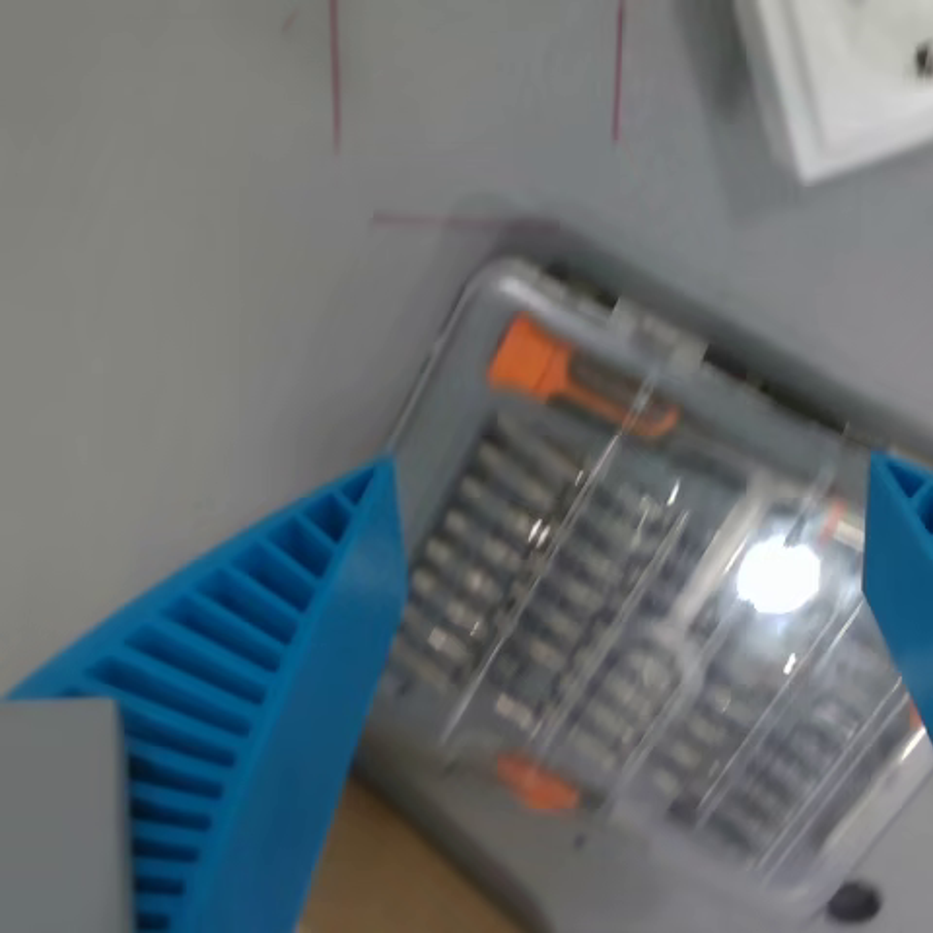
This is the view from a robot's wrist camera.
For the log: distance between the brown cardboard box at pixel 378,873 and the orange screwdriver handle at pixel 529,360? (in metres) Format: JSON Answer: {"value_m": 0.155}
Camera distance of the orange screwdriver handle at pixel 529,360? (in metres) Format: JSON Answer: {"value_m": 0.285}
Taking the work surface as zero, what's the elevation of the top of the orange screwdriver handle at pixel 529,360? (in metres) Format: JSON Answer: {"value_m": 0.017}
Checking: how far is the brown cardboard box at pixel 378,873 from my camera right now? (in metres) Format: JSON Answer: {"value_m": 0.332}
